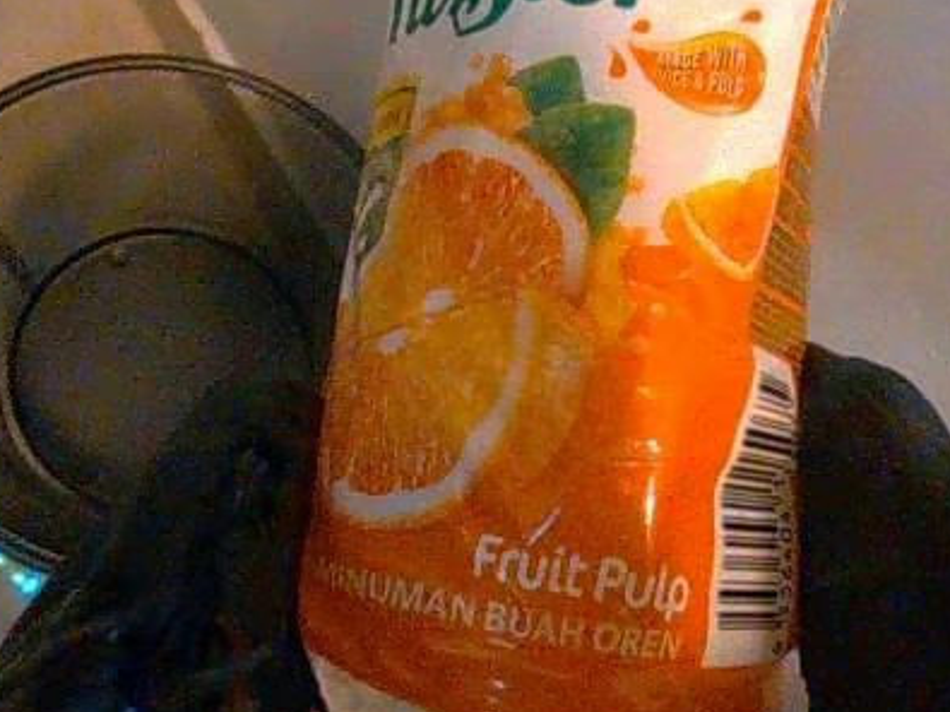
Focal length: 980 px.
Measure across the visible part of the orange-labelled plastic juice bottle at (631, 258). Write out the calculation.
Real span ~ 4.0 cm
Endpoints: (355, 217), (805, 284)
Span in pixels = sqrt((805 - 355)**2 + (284 - 217)**2) = 455 px
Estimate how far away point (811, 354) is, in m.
0.091
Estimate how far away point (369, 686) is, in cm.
7.7
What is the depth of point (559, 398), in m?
0.074
